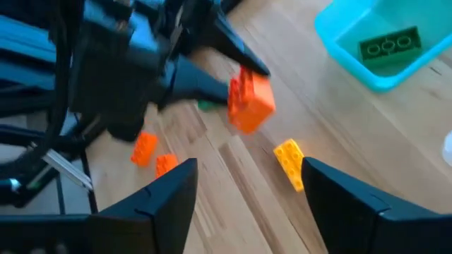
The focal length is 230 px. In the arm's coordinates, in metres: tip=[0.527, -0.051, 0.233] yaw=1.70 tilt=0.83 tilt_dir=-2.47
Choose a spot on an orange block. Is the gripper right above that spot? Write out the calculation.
Orange block: at (146, 141)
Where the gripper would land: (325, 191)
Error right in the image ≈ -0.311 m
Error up in the image ≈ 0.101 m
Image right, in the arm's axes = (cos(yaw), sin(yaw)) = (cos(1.70), sin(1.70)) = (-0.129, 0.992)
Image up, in the arm's axes = (-sin(yaw), cos(yaw)) = (-0.992, -0.129)
Move = error right * image right + error up * image up = -0.311 * (-0.129, 0.992) + 0.101 * (-0.992, -0.129) = (-0.060, -0.322) m
New position = tip + move = (0.527, -0.051) + (-0.060, -0.322) = (0.467, -0.373) m
Distance to move = sqrt((-0.060)^2 + (-0.322)^2) = 0.328 m
Lined up (within 0.02 m)? 0.328 >= 0.02, so no
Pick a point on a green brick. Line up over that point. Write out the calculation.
Green brick: at (394, 48)
Where the gripper would land: (325, 191)
Error right in the image ≈ 0.107 m
Error up in the image ≈ 0.173 m
Image right, in the arm's axes = (cos(yaw), sin(yaw)) = (cos(1.70), sin(1.70)) = (-0.129, 0.992)
Image up, in the arm's axes = (-sin(yaw), cos(yaw)) = (-0.992, -0.129)
Move = error right * image right + error up * image up = 0.107 * (-0.129, 0.992) + 0.173 * (-0.992, -0.129) = (-0.185, 0.084) m
New position = tip + move = (0.527, -0.051) + (-0.185, 0.084) = (0.342, 0.033) m
Distance to move = sqrt((-0.185)^2 + 0.084^2) = 0.203 m
Lined up before the move (within 0.02 m)? 0.203 >= 0.02, so no
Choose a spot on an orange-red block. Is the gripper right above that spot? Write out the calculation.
Orange-red block: at (167, 161)
Where the gripper would land: (325, 191)
Error right in the image ≈ -0.257 m
Error up in the image ≈ 0.059 m
Image right, in the arm's axes = (cos(yaw), sin(yaw)) = (cos(1.70), sin(1.70)) = (-0.129, 0.992)
Image up, in the arm's axes = (-sin(yaw), cos(yaw)) = (-0.992, -0.129)
Move = error right * image right + error up * image up = -0.257 * (-0.129, 0.992) + 0.059 * (-0.992, -0.129) = (-0.025, -0.263) m
New position = tip + move = (0.527, -0.051) + (-0.025, -0.263) = (0.502, -0.314) m
Distance to move = sqrt((-0.025)^2 + (-0.263)^2) = 0.264 m
Lined up (within 0.02 m)? 0.264 >= 0.02, so no
